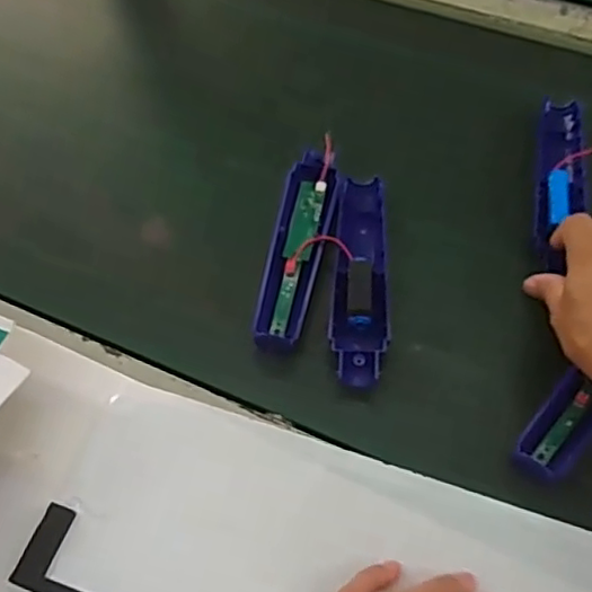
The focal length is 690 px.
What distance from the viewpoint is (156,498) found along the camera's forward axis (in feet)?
1.354

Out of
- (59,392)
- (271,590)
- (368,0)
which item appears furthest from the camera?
(368,0)

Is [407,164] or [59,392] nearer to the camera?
[59,392]

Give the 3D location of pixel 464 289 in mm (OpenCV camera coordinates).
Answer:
(122, -3, 510)

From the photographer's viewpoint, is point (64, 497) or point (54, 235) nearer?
point (64, 497)

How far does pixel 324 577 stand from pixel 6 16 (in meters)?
0.580

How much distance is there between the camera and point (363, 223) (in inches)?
20.08

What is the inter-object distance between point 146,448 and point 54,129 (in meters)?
0.313

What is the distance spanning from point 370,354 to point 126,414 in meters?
0.163

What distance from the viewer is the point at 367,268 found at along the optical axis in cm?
47.8

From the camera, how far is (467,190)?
0.543 m

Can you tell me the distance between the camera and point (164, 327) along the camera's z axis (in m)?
0.482

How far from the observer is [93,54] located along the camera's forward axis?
65.0 cm

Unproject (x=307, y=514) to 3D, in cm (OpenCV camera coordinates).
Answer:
(0.7, 13.7, 41.7)

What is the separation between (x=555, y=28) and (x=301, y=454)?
43.4 centimetres

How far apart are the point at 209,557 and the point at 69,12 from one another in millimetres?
524

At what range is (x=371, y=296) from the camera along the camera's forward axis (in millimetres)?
469

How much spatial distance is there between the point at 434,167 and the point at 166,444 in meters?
0.297

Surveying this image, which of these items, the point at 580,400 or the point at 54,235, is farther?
the point at 54,235

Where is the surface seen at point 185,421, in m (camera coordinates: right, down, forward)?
(-0.071, 0.081, 0.436)

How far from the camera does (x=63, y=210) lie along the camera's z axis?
552mm

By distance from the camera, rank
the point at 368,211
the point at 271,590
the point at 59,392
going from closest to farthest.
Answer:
the point at 271,590, the point at 59,392, the point at 368,211

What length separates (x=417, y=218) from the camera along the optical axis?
53.8cm
